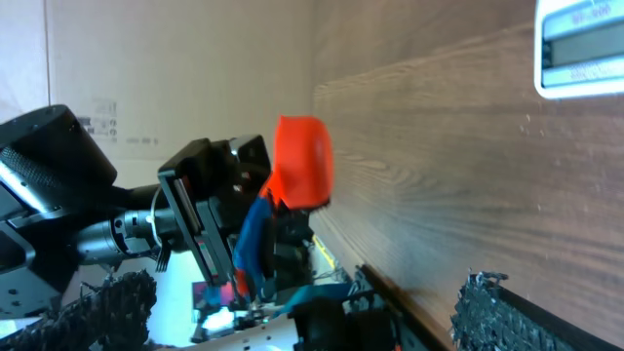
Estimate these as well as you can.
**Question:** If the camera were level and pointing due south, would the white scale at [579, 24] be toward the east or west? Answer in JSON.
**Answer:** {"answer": "west"}

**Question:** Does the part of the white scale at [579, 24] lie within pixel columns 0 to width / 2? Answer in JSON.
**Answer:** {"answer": "no"}

